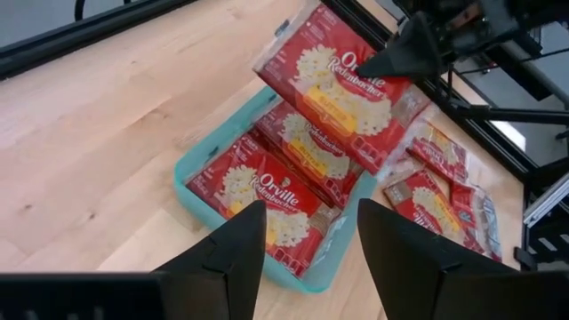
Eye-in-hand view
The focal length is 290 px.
### The surface at (386,139) or the surface at (524,64): which one is nearer the camera?
surface at (386,139)

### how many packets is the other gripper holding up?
just one

### How much distance separates the camera from the teal tray located at (185,169), in inches?
11

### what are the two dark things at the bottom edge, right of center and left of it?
black gripper fingers

### What's the distance from my viewpoint to the surface at (117,156), in inches?
12

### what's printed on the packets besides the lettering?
They have pictures of pale popcorn on a red background.

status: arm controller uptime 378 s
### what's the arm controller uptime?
The arm controller uptime is 378 s.

### distance the teal tray located at (185,169) and the surface at (524,64)
Report lengths in inches.
38

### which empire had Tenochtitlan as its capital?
the Aztec Empire

